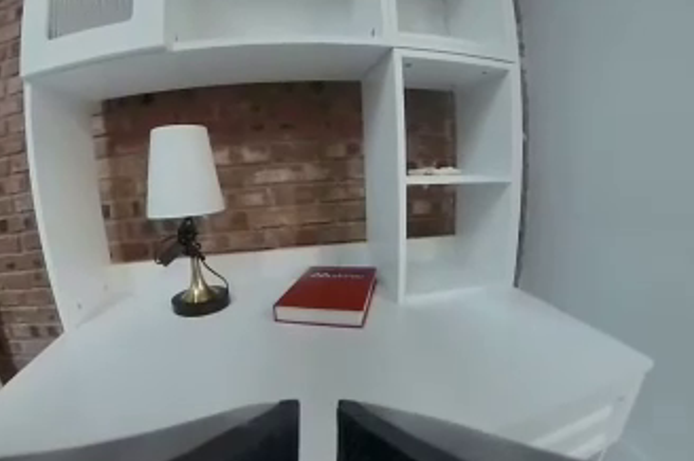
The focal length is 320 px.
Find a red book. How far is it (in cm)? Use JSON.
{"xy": [326, 294], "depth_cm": 64.3}
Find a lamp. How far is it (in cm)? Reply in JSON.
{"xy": [185, 214], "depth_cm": 57.4}
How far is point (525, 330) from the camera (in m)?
0.503
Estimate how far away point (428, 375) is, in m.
0.422
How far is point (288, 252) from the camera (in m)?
0.840
